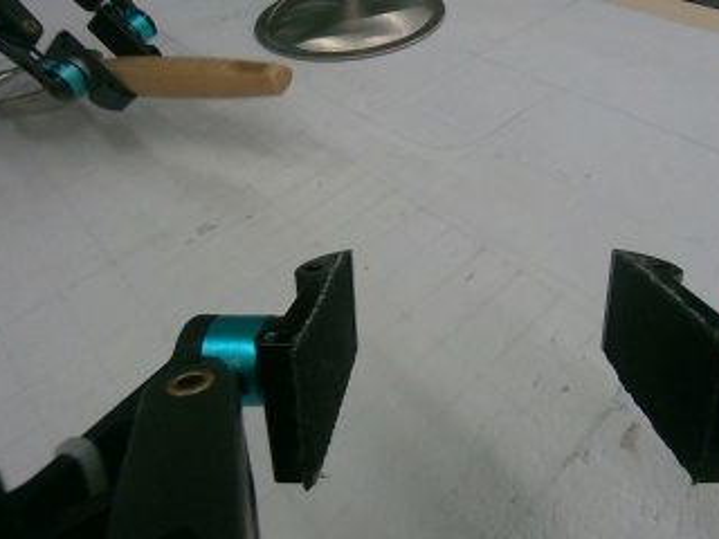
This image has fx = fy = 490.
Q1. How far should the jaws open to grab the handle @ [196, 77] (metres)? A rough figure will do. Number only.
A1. 0.02

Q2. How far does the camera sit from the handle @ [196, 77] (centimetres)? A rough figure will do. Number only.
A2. 24

